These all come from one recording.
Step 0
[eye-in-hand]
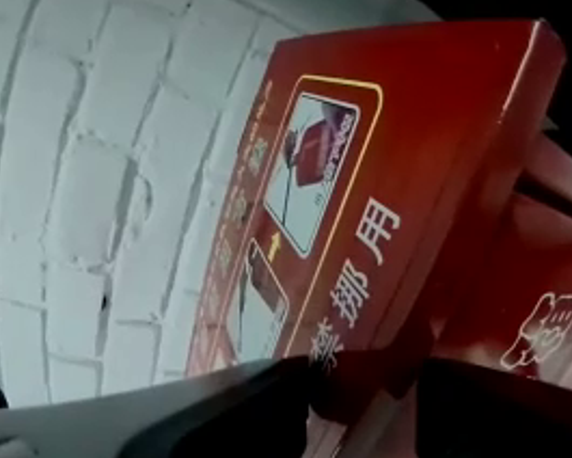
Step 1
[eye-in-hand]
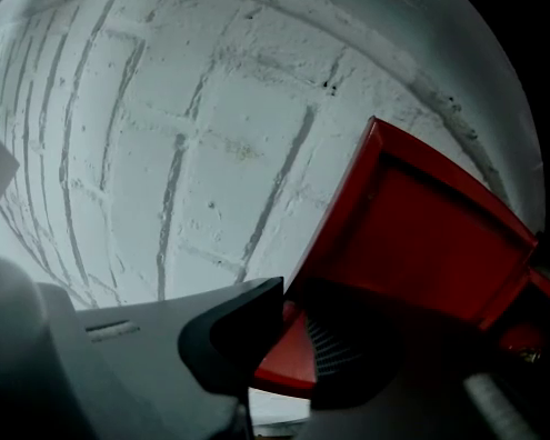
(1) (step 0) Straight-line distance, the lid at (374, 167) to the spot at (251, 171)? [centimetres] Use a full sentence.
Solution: The actual distance between the lid at (374, 167) and the spot at (251, 171) is close to 10.8 cm.
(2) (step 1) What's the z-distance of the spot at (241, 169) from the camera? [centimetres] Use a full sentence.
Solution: Measured from the camera, the spot at (241, 169) is 9.7 cm away.
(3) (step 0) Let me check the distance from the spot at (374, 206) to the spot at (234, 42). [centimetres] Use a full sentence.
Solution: The Euclidean distance from the spot at (374, 206) to the spot at (234, 42) measures 24.1 cm.
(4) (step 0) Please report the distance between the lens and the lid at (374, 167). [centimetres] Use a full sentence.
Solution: From the lens, the lid at (374, 167) is about 9.9 cm away.
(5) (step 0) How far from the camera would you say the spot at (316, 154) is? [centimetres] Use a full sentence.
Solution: Measured from the camera, the spot at (316, 154) is 12.6 cm away.
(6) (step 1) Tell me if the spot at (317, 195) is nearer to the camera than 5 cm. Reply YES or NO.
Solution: NO
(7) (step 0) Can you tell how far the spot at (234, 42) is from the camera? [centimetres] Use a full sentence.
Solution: The distance between the lens and the spot at (234, 42) is 26.5 cm.
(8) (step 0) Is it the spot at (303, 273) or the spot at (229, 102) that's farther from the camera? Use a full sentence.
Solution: Depth comparison of the spot at (303, 273) and the spot at (229, 102): the farther is the spot at (229, 102).
